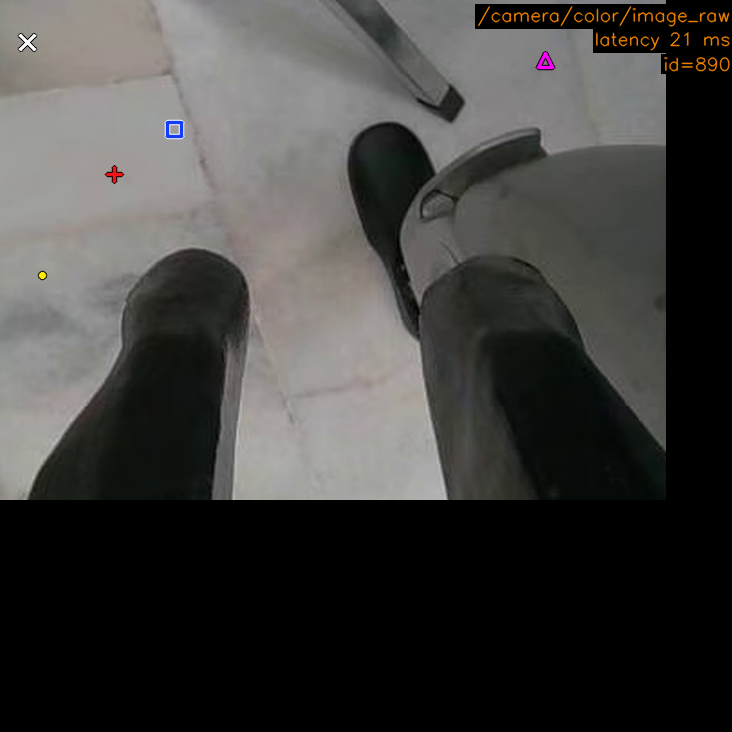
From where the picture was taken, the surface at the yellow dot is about 56.9 centimeters away.
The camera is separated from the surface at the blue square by 55.8 centimeters.
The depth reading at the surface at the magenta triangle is 57.1 centimeters.
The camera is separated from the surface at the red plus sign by 56.0 centimeters.
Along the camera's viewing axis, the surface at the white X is 54.0 centimeters out.
